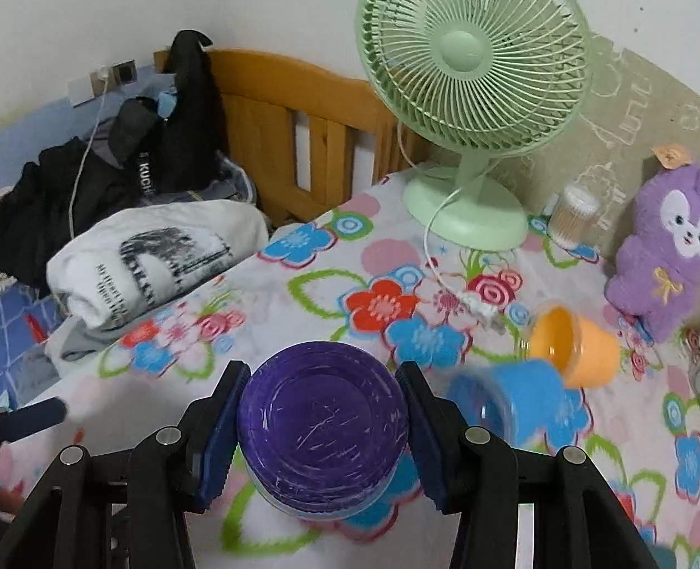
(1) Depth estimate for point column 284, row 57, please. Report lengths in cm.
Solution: 54.9 cm, roughly.
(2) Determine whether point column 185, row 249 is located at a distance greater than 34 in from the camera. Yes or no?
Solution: No.
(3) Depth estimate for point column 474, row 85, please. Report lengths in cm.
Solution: The depth is 23.3 cm.
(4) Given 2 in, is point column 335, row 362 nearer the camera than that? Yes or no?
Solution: No.
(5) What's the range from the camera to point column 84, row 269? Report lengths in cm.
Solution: Depth: 37.0 cm.
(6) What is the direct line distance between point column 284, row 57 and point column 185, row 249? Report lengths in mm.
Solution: They're about 416 mm apart.
